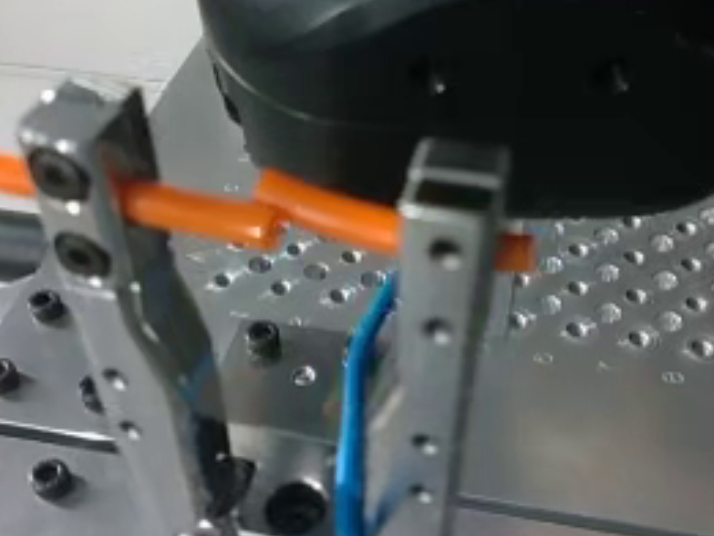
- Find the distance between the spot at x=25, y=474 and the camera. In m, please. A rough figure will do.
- 0.23 metres
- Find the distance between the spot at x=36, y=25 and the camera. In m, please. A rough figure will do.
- 1.60 metres
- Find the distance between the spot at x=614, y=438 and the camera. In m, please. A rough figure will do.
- 0.24 metres
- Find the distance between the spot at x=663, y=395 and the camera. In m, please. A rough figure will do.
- 0.25 metres
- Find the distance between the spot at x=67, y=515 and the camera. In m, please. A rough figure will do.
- 0.22 metres
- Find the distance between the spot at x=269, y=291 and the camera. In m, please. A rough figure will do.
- 0.28 metres
